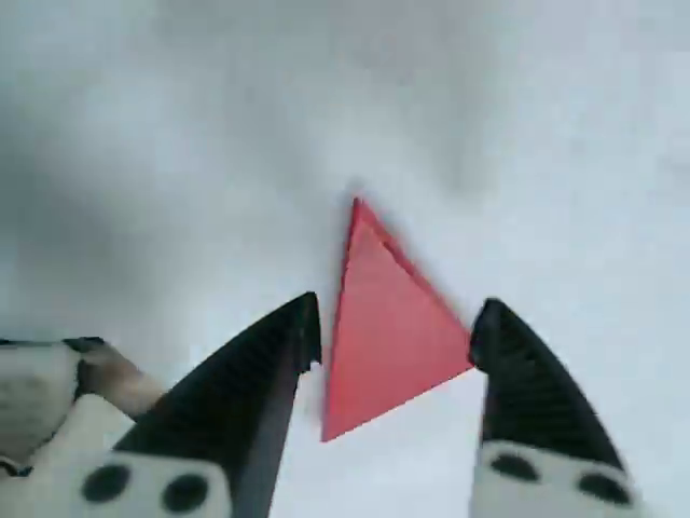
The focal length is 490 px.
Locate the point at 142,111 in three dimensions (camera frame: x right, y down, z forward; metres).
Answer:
(-0.053, -0.038, 0.134)

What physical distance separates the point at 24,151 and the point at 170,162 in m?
0.04

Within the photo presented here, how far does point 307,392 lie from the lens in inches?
7.12

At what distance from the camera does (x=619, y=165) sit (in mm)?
141

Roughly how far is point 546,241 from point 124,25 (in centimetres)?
13.2

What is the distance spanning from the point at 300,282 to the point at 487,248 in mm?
60

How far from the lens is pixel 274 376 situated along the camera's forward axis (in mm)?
103

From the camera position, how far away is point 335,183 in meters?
0.14

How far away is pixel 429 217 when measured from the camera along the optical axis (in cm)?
14.8

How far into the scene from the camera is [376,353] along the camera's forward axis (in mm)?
170

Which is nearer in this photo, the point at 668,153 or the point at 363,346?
the point at 668,153

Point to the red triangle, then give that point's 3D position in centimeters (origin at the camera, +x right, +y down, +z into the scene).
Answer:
(388,324), at (1.7, 2.4, 16.5)

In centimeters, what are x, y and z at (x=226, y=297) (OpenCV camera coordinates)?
(-3.7, 1.5, 16.1)

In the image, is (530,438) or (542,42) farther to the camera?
(542,42)

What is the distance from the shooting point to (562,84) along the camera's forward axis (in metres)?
0.13

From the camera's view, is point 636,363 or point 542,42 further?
point 636,363

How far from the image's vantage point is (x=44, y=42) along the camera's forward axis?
125 millimetres

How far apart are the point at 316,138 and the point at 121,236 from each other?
6.8 cm
